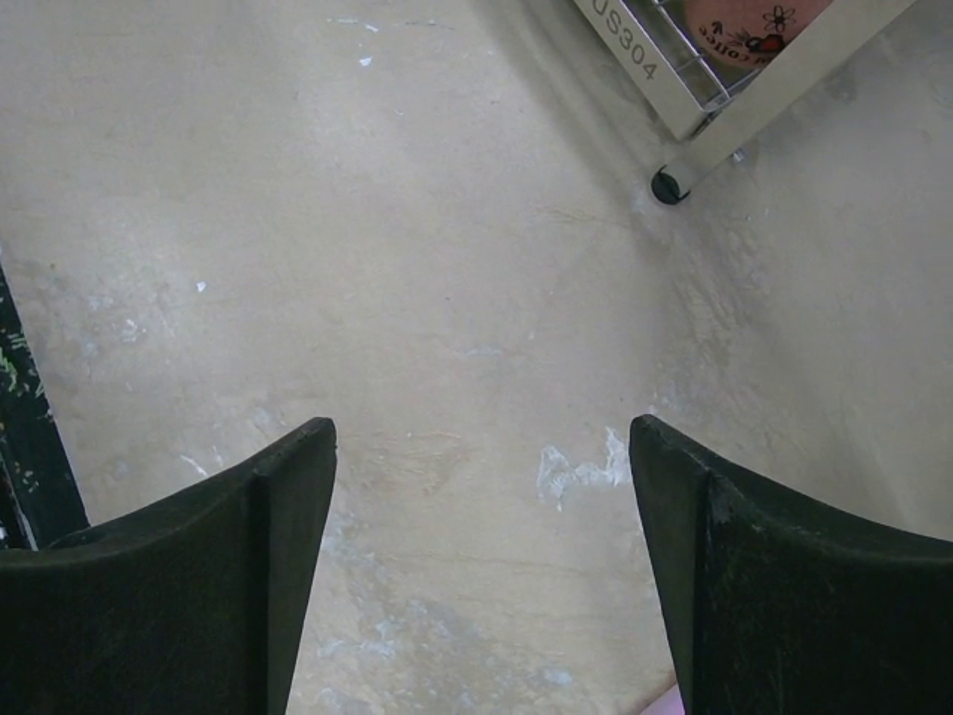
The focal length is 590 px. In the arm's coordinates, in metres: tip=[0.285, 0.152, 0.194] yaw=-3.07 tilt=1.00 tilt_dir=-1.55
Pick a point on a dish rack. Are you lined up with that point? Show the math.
Dish rack: pixel (712, 105)
Going straight down, the gripper lands at: (458, 427)
Error right in the picture ≈ 0.124 m
Error up in the picture ≈ 0.159 m
Picture right, in the arm's axes = (cos(yaw), sin(yaw)) = (cos(-3.07), sin(-3.07)) = (-0.997, -0.072)
Picture up, in the arm's axes = (-sin(yaw), cos(yaw)) = (0.072, -0.997)
Move = error right × picture right + error up × picture up = 0.124 × (-0.997, -0.072) + 0.159 × (0.072, -0.997) = (-0.112, -0.167) m
New position = tip + move = (0.285, 0.152) + (-0.112, -0.167) = (0.173, -0.015) m
Distance to move = √((-0.112)² + (-0.167)²) = 0.201 m
Lined up (within 0.02 m)? 0.201 ≥ 0.02, so no
